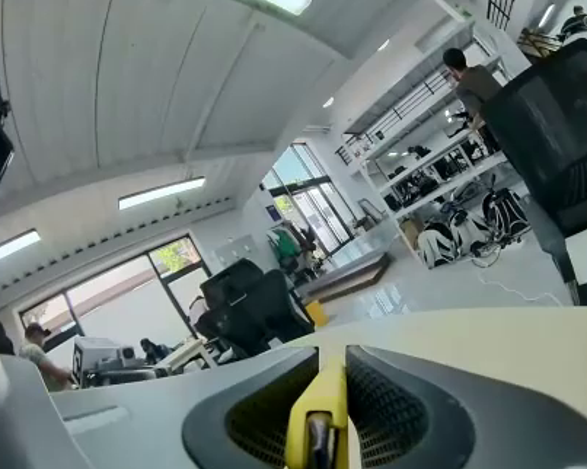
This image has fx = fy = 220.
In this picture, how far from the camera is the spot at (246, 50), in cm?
Approx. 175.3 centimeters
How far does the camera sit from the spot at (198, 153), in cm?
Approx. 277.4 centimeters
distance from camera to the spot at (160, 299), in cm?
Approx. 373.8 centimeters
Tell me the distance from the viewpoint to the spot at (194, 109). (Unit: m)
Approx. 2.149 meters
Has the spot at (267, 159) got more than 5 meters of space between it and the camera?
No
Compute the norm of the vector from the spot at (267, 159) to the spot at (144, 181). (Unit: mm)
Approx. 1866 millimeters
